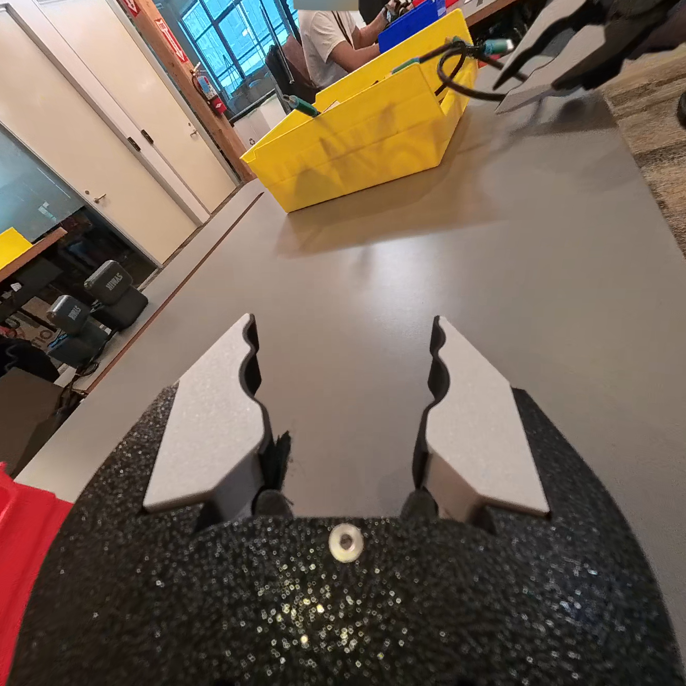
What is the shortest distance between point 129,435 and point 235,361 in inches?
1.38

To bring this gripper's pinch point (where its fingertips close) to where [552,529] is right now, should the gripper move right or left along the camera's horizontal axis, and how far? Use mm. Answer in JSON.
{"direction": "right", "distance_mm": 40}

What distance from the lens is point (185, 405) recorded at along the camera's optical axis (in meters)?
0.081

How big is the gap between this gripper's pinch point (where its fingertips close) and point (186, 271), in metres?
0.521

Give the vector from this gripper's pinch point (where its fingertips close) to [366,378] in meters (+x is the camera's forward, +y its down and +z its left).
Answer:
(0.043, 0.040, -0.016)

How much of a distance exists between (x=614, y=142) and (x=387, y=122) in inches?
8.26

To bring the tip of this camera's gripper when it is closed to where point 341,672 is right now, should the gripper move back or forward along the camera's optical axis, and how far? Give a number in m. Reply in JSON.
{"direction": "back", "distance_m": 0.115}

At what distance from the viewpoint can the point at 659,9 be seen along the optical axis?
0.690ft

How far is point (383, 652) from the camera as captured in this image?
3.9cm

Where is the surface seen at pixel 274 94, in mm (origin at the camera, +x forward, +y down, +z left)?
(3911, -3377, 935)

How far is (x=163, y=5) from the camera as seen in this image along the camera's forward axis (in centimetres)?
383.8

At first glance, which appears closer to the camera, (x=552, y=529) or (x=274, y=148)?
(x=552, y=529)

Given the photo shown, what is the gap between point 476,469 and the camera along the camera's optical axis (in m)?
0.066

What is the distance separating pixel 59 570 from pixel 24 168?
14.699ft

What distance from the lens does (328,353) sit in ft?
0.750

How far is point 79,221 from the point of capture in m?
3.165

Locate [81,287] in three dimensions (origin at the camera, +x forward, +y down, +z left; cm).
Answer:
(315.0, -61.2, 286.4)

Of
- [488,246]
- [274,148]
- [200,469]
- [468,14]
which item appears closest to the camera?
[200,469]

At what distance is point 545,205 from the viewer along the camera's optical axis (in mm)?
222

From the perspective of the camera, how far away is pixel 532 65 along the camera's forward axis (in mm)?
407

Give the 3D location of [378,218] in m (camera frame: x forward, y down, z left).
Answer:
(0.336, -0.146, -0.041)

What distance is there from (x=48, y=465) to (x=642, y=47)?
2.314 ft

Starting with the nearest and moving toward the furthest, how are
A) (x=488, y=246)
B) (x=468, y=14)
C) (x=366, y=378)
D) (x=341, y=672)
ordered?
(x=341, y=672), (x=366, y=378), (x=488, y=246), (x=468, y=14)

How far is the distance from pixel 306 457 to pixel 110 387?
0.342 m

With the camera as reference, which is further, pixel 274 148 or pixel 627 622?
pixel 274 148

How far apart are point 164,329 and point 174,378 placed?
5.52 inches
